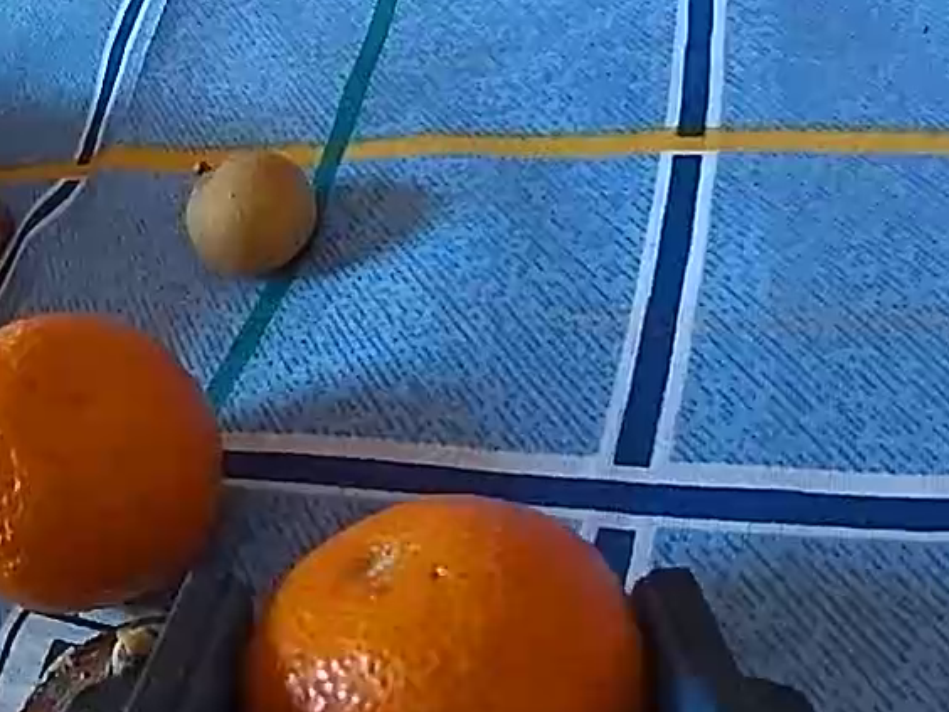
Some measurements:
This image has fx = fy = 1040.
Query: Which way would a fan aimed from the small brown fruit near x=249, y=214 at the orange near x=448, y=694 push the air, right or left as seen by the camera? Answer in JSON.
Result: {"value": "right"}
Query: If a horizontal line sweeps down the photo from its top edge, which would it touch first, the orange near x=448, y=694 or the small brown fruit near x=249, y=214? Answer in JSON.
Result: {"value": "the small brown fruit"}
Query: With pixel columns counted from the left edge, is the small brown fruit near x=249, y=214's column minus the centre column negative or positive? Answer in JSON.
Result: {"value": "negative"}
